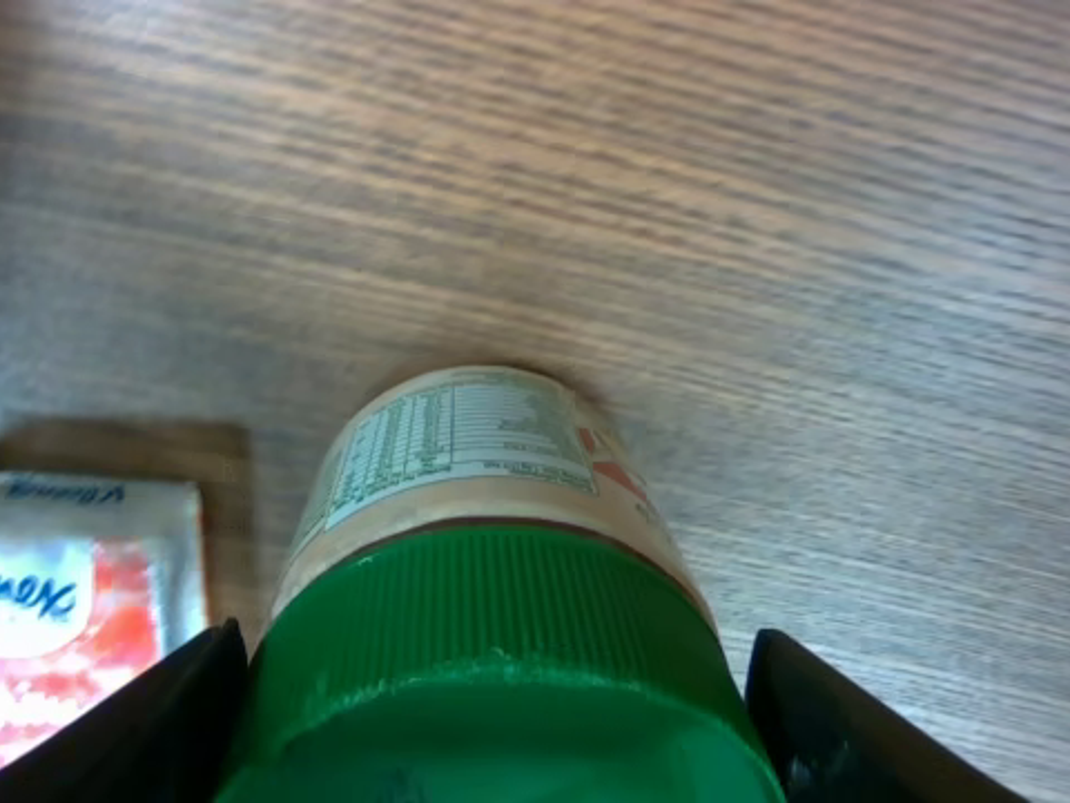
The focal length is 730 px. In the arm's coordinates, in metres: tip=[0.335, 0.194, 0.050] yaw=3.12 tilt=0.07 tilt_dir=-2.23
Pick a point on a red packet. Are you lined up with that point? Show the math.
Red packet: pixel (36, 589)
Spot straight below the gripper: (485, 459)
Error right in the image ≈ -0.082 m
Error up in the image ≈ -0.013 m
Image right, in the arm's axes = (cos(yaw), sin(yaw)) = (cos(3.12), sin(3.12)) = (-1.000, 0.022)
Image up, in the arm's axes = (-sin(yaw), cos(yaw)) = (-0.022, -1.000)
Move = error right * image right + error up * image up = -0.082 * (-1.000, 0.022) + (-0.013) * (-0.022, -1.000) = (0.082, 0.011) m
New position = tip + move = (0.335, 0.194) + (0.082, 0.011) = (0.417, 0.205) m
Length of the move = sqrt(0.082^2 + 0.011^2) = 0.083 m
Lined up (within 0.02 m)? 0.083 >= 0.02, so no
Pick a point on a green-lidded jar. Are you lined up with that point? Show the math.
Green-lidded jar: pixel (491, 661)
Spot straight below the gripper: (485, 459)
Error right in the image ≈ -0.001 m
Error up in the image ≈ 0.021 m (measured in the arm's xy plane; from this camera angle, the point appears below the landing spot)
Image right, in the arm's axes = (cos(yaw), sin(yaw)) = (cos(3.12), sin(3.12)) = (-1.000, 0.022)
Image up, in the arm's axes = (-sin(yaw), cos(yaw)) = (-0.022, -1.000)
Move = error right * image right + error up * image up = -0.001 * (-1.000, 0.022) + 0.021 * (-0.022, -1.000) = (0.001, -0.021) m
New position = tip + move = (0.335, 0.194) + (0.001, -0.021) = (0.336, 0.173) m
Length of the move = sqrt(0.001^2 + (-0.021)^2) = 0.021 m
Lined up (within 0.02 m)? 0.021 >= 0.02, so no
